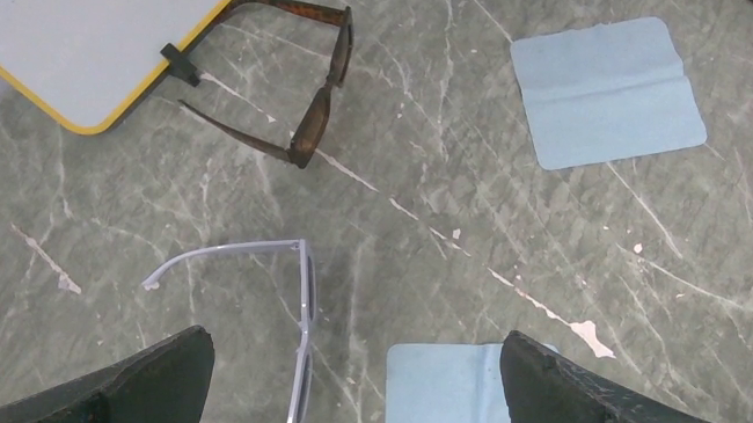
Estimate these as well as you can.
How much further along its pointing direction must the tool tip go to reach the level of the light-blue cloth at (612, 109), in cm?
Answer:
30.2 centimeters
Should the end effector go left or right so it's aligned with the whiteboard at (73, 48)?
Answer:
Left
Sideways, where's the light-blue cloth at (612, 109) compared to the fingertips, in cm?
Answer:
20.7 centimeters right
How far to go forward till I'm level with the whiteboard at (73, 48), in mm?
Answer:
329 millimeters
